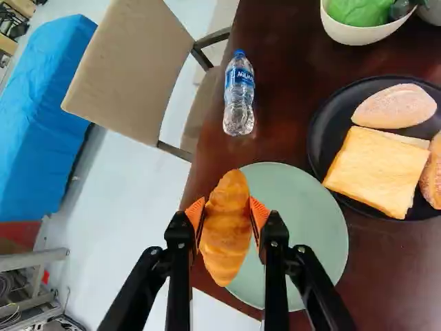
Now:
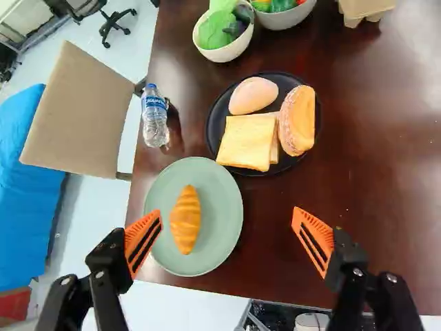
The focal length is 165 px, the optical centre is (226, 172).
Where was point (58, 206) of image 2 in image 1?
[79, 150]
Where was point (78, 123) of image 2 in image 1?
[130, 76]
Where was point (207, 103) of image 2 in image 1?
[311, 94]
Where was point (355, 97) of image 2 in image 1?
out of view
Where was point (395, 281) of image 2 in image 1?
on the gripper
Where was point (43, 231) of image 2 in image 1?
[62, 172]
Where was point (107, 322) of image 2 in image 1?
on the gripper
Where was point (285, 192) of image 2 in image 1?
[405, 246]
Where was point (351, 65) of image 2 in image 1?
out of view
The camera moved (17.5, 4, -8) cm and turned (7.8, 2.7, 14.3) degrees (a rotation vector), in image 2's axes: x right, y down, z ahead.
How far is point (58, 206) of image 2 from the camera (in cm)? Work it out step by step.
Match in image 1: (79, 150)
Lens distortion: small
Without the rotation = (79, 150) rotated by (-7.8, -2.7, -14.3) degrees = (65, 212)
Shift in x = 65 - 58 = 7 px, too small to triangulate
Depth ≈ 171.5 cm
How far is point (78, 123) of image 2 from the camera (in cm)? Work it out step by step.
Match in image 1: (130, 76)
Lens distortion: small
Without the rotation = (130, 76) rotated by (-7.8, -2.7, -14.3) degrees = (108, 128)
Shift in x = 108 - 78 = 30 px
Pixels from centre = 108 - 226 = -118 px
Depth = (focal length · move right - pixels from centre · move ahead) / shift = (165 · 17.5 - (-118) · (-8)) / 30 = (2887.5 - 944) / 30 = 1943.5 / 30 = 64.8 cm
